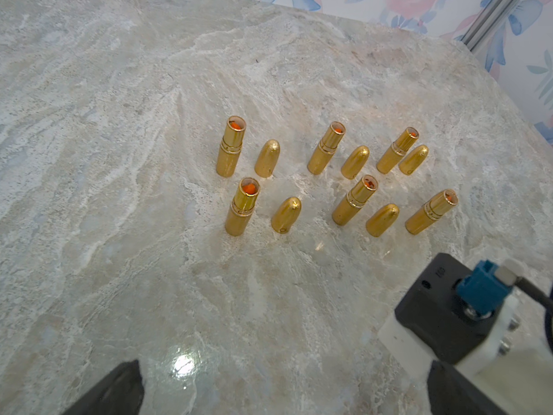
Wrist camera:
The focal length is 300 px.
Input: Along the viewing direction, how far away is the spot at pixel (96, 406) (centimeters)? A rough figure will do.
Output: 7 centimetres
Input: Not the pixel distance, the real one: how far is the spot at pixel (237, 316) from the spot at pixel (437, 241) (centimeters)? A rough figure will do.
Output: 24 centimetres
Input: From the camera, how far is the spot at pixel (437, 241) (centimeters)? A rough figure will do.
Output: 34 centimetres
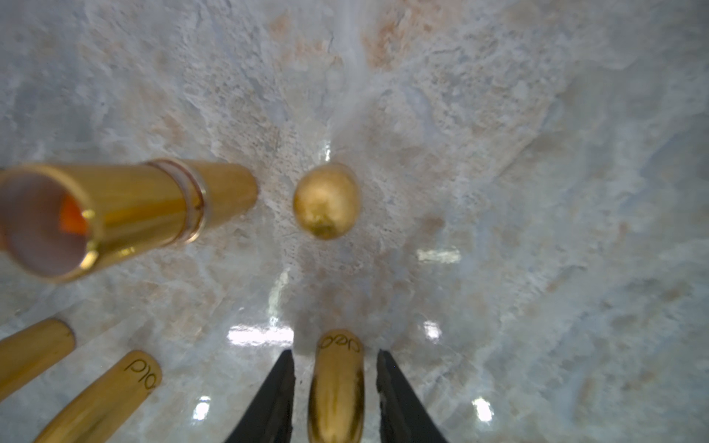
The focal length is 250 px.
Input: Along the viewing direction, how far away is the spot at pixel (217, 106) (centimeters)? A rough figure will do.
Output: 9 centimetres
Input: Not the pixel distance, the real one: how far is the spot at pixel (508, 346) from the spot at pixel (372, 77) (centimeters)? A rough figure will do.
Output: 11 centimetres
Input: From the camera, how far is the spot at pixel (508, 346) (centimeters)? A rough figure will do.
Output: 10 centimetres
